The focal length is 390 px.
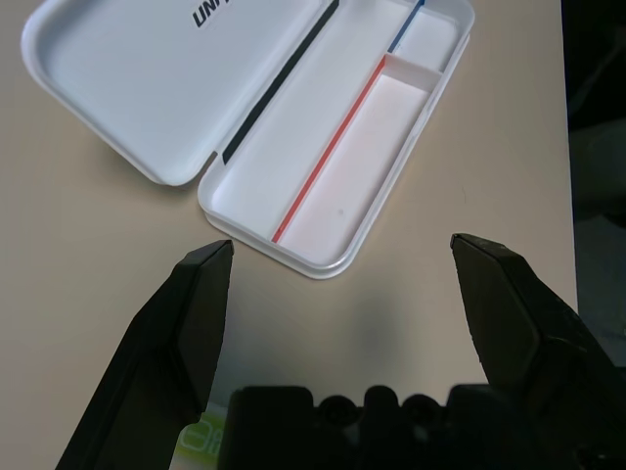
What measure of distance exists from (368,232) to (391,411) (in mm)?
144

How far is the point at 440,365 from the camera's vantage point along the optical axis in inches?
6.92

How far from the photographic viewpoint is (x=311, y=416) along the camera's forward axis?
61mm

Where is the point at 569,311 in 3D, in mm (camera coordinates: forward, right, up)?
(80, 53, -16)

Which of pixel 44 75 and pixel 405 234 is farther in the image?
pixel 405 234

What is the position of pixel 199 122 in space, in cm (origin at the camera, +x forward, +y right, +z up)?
(19.9, -5.9, 5.9)

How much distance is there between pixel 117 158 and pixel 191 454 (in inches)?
6.17

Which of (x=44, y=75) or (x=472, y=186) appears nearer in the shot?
(x=44, y=75)

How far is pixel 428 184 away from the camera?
0.697 feet

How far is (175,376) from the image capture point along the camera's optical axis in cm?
8.1

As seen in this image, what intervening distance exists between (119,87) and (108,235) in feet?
0.244

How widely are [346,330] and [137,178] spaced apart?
0.138 m

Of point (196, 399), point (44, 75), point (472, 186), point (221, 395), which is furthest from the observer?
point (472, 186)

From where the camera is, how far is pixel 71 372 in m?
0.172

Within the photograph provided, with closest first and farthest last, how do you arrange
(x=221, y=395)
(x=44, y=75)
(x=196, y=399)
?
(x=196, y=399)
(x=44, y=75)
(x=221, y=395)

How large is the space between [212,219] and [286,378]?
8.6 cm

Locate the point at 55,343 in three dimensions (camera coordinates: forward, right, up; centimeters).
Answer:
(17.6, -11.8, -4.9)

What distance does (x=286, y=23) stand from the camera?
0.229 meters

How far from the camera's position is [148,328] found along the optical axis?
8.1 cm

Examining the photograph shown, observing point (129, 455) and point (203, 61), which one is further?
point (203, 61)

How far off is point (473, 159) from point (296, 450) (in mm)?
203

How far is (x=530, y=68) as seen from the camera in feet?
0.809

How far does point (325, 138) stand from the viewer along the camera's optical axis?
22.0cm
